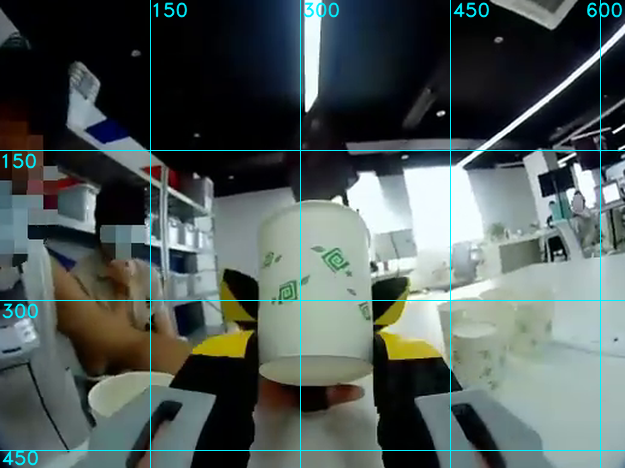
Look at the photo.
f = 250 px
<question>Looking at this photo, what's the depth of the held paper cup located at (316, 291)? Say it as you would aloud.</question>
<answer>One hundred seven millimetres</answer>
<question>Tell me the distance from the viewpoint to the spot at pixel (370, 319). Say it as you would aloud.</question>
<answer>One hundred twelve millimetres</answer>
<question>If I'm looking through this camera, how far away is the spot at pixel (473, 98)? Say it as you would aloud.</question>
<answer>Two thousand eight hundred five millimetres</answer>
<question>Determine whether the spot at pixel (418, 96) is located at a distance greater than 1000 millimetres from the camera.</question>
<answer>Yep</answer>
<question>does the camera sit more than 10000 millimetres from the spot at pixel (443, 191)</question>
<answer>Nope</answer>
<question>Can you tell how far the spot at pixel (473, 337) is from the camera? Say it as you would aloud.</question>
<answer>One hundred ninety millimetres</answer>
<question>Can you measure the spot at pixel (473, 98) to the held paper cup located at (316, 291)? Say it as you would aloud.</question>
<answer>Four thousand one hundred four millimetres</answer>
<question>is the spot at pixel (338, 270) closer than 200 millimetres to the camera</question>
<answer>Yep</answer>
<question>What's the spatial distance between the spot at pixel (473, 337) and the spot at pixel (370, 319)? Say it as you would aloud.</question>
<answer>One hundred fifty-seven millimetres</answer>
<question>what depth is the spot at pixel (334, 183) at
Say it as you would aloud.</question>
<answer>Eight hundred ninety-three millimetres</answer>
